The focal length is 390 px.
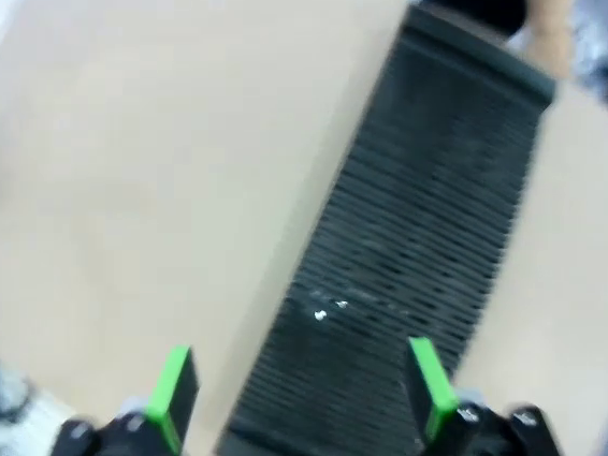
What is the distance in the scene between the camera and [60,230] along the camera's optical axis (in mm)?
330

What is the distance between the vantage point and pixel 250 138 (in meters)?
0.316

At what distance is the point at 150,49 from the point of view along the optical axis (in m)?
0.334

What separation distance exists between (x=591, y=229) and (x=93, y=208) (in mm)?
465

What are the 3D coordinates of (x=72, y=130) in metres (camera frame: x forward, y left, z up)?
(0.336, 0.229, 0.100)

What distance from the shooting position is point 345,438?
283 millimetres

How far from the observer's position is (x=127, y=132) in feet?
1.077

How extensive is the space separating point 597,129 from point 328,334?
0.334m

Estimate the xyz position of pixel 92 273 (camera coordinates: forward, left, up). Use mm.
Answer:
(320, 192, -40)

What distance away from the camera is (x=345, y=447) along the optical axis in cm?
28.3

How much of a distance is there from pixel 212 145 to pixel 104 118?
0.119 meters

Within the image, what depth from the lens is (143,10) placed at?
34.0cm

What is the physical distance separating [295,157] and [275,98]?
0.056 metres

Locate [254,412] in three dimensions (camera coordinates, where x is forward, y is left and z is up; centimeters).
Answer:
(29.3, 4.0, -15.0)

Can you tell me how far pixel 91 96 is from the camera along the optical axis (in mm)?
335

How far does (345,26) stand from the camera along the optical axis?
0.318m

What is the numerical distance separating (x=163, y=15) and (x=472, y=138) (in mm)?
312

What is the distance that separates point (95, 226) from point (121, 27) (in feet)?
0.685
